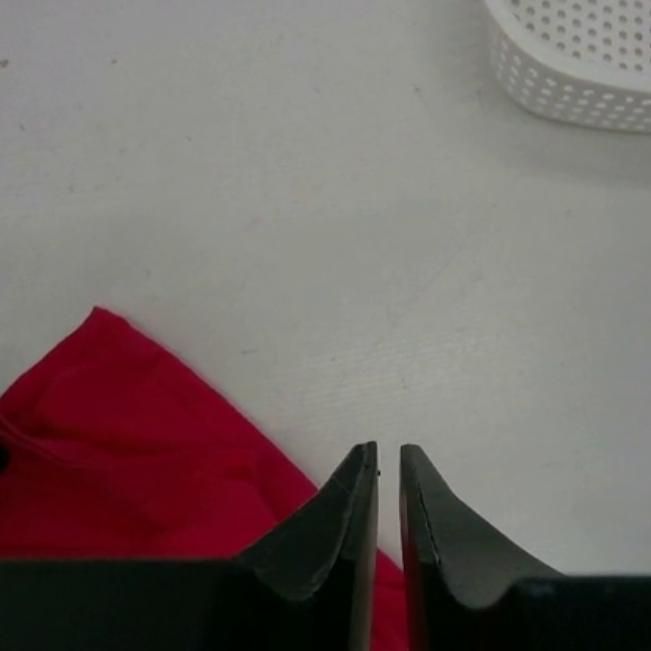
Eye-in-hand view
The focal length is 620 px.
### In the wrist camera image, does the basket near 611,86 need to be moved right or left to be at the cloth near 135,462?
left

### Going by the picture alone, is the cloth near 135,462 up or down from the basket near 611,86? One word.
down

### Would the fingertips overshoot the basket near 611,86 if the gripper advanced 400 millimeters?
yes

